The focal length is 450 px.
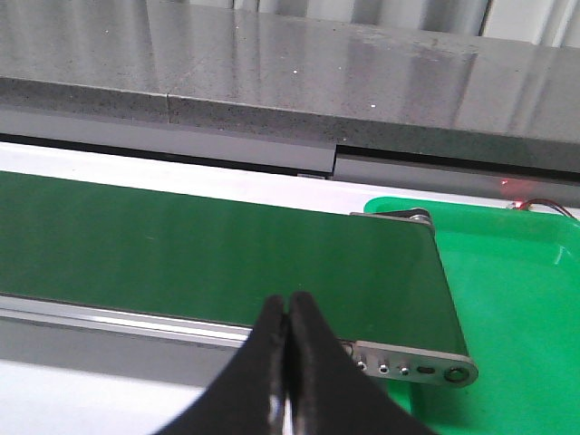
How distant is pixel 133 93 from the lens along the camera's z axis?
56.6 cm

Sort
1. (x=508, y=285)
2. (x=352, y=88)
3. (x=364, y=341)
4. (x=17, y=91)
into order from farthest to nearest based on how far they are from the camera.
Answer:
(x=352, y=88) → (x=17, y=91) → (x=508, y=285) → (x=364, y=341)

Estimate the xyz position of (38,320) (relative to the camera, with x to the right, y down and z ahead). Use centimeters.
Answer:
(-17.1, 7.8, 31.1)

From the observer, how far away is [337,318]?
31.3cm

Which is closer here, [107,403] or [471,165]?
[107,403]

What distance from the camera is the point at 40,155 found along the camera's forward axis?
23.88 inches

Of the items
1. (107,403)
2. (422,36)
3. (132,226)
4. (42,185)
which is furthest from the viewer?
(422,36)

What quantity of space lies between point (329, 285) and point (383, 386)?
8.0cm

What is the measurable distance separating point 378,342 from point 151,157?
1.463ft

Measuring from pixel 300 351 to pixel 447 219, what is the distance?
0.476 meters

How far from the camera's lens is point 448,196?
612 millimetres

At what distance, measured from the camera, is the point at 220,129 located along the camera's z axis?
587 millimetres

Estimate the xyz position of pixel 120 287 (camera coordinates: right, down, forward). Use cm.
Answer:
(-11.9, 5.8, 32.0)

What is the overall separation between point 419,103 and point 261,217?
0.346 m

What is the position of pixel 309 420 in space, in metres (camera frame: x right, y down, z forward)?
(0.003, 0.031, 0.064)

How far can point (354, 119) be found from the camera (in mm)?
565

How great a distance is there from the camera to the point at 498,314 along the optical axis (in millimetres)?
429

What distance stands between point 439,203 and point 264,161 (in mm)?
238

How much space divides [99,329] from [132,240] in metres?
0.079

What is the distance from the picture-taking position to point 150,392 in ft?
1.090

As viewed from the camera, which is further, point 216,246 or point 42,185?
point 42,185

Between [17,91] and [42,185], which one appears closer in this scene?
[42,185]

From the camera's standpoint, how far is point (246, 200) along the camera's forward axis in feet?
1.834
